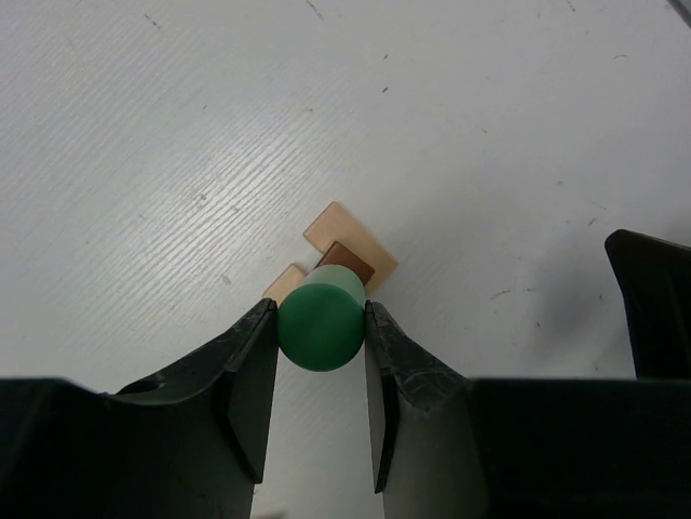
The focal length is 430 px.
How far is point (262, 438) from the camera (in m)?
0.116
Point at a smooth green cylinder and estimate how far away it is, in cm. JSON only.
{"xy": [322, 313], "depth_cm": 14.0}
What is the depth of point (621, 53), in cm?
29.5
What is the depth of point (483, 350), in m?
0.299
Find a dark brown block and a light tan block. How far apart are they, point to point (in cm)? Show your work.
Dark brown block: at (339, 254), depth ≈ 24.4 cm
Light tan block: at (335, 226), depth ≈ 27.2 cm
Difference in the image plane ≈ 1.9 cm
Depth difference = 27.2 − 24.4 = 2.8 cm
Straight-line distance = √(difference in the image plane² + depth difference²) = √(1.9² + 2.8²) = 3.4 cm
